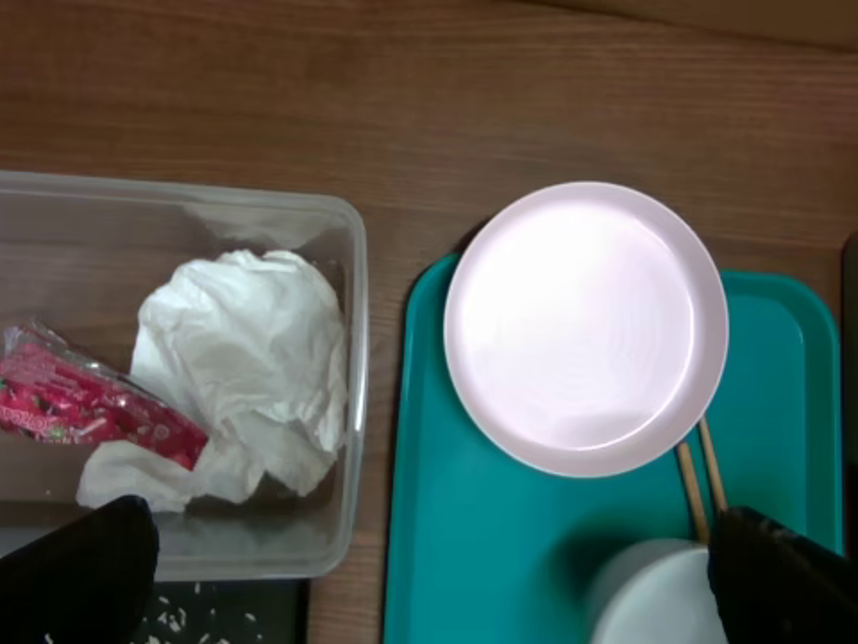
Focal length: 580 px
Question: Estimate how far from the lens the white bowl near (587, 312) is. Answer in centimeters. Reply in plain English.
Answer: It's 38.9 centimeters away.

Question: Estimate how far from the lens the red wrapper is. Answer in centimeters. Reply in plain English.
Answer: It's 32.6 centimeters away.

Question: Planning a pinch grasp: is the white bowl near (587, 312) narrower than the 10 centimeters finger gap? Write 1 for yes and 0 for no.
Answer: 0

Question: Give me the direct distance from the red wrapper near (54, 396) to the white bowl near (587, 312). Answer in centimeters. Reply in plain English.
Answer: About 32.7 centimeters, straight-line.

